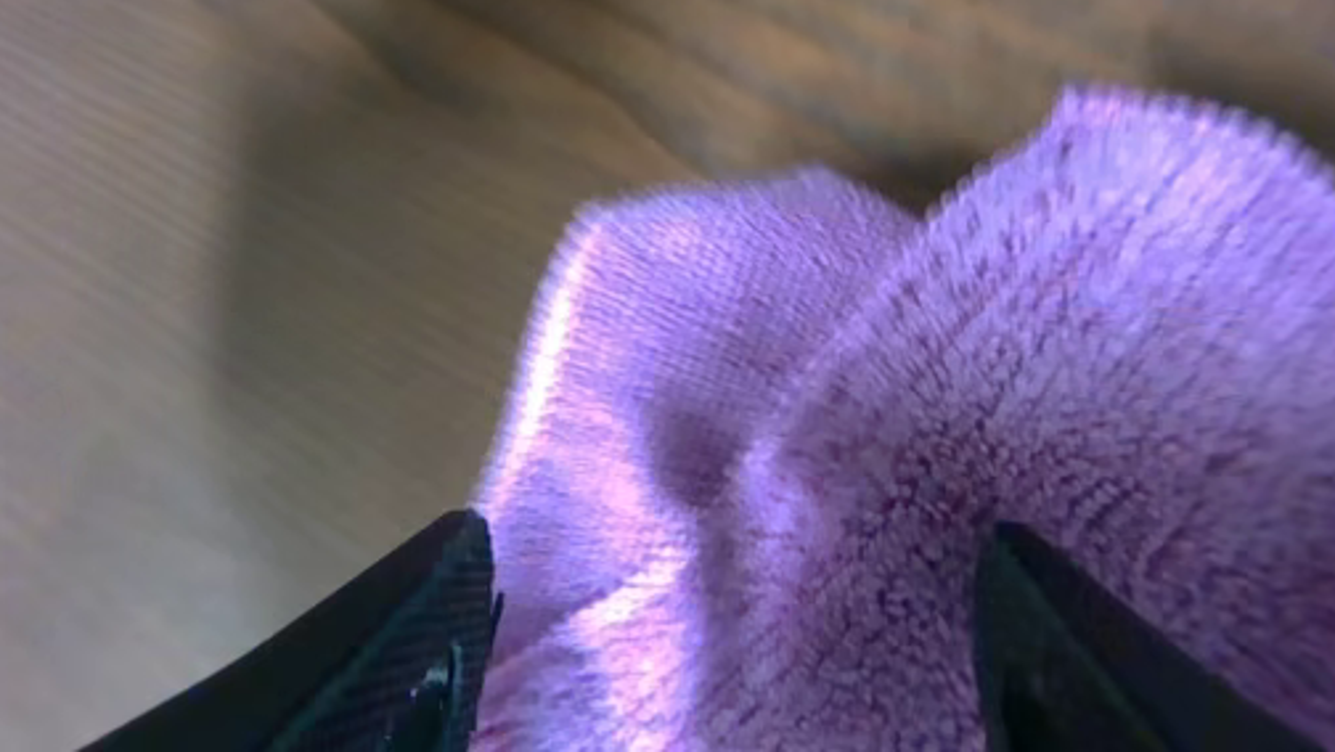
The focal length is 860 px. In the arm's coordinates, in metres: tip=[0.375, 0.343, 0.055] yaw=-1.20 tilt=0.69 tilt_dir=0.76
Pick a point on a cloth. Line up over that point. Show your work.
Cloth: pixel (1153, 358)
Spot straight below the gripper: (786, 558)
Error right in the picture ≈ 0.049 m
Error up in the picture ≈ 0.026 m
Picture right, in the arm's axes = (cos(yaw), sin(yaw)) = (cos(-1.20), sin(-1.20)) = (0.362, -0.932)
Picture up, in the arm's axes = (-sin(yaw), cos(yaw)) = (0.932, 0.362)
Move = error right × picture right + error up × picture up = 0.049 × (0.362, -0.932) + 0.026 × (0.932, 0.362) = (0.042, -0.036) m
Goal = tip + move = (0.375, 0.343) + (0.042, -0.036) = (0.417, 0.307) m
Distance to move = √(0.042² + (-0.036)²) = 0.055 m
Lined up to begin with (within 0.02 m)? 0.055 ≥ 0.02, so no
